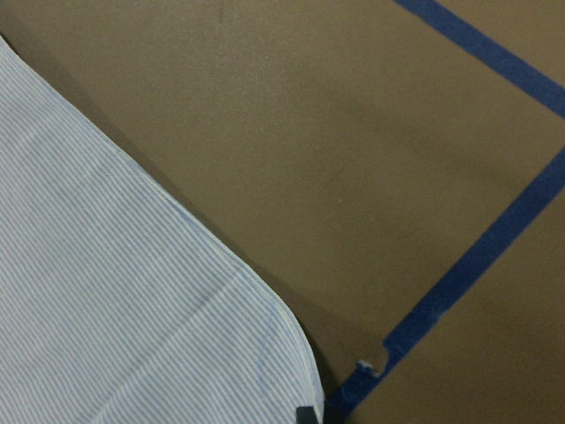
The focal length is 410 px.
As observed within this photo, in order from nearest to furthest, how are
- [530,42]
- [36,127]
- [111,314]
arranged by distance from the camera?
[530,42], [111,314], [36,127]

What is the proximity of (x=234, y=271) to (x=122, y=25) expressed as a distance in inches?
5.69

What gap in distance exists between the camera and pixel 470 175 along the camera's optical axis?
166 mm

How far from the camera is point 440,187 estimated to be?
0.550 ft

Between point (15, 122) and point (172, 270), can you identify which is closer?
point (172, 270)

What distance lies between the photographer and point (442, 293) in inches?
6.39

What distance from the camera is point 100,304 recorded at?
7.66 inches

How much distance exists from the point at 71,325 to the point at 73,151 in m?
0.087

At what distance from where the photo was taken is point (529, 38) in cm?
16.7

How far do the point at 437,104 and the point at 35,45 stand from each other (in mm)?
217

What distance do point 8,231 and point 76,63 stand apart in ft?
0.316

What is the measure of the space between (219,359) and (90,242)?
0.282 feet

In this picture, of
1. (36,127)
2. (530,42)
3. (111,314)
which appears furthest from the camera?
(36,127)

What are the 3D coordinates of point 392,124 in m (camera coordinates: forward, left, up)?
(0.176, -0.047, 0.037)

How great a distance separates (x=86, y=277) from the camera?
198mm

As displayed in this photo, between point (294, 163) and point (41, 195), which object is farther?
point (41, 195)

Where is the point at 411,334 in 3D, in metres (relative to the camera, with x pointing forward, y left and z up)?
(0.163, -0.051, -0.049)

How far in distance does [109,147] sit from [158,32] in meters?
0.065

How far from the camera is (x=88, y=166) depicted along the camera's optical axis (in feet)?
0.680

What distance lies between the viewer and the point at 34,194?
0.212m

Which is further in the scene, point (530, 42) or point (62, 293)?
point (62, 293)

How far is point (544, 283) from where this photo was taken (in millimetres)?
154

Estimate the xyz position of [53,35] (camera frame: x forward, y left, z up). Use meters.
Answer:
(0.226, 0.128, 0.097)
